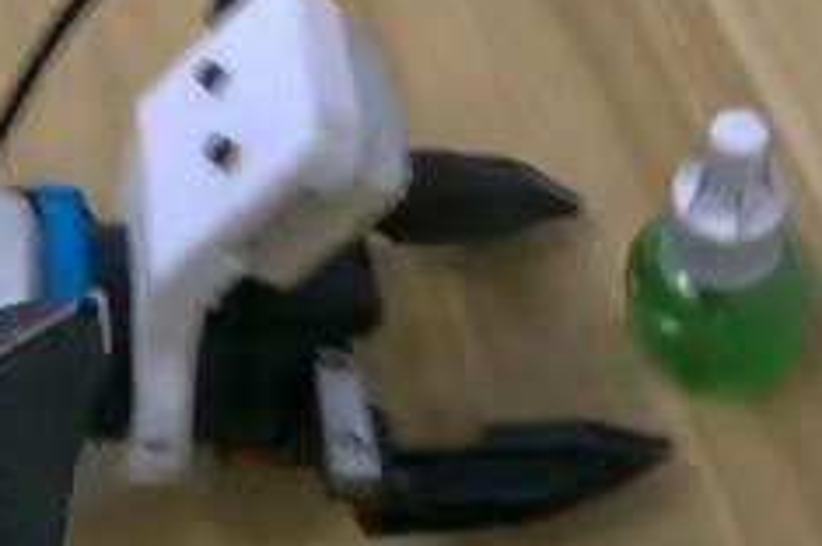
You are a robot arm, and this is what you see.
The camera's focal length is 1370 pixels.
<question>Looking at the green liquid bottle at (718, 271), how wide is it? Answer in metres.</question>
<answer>I'd put it at 0.043 metres.</answer>
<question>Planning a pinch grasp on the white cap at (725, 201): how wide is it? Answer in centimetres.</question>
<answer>My estimate is 2.6 centimetres.</answer>
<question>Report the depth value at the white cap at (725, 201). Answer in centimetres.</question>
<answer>It's about 31.4 centimetres away.</answer>
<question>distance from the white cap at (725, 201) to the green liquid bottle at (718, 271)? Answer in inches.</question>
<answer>Roughly 0.8 inches.</answer>
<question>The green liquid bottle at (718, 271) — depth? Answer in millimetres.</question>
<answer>It's roughly 326 millimetres from the lens.</answer>
